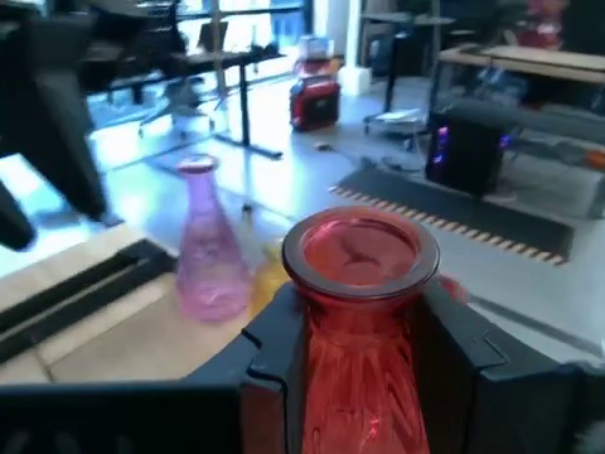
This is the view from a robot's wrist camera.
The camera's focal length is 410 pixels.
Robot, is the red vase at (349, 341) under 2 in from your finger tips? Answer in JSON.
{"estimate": true}
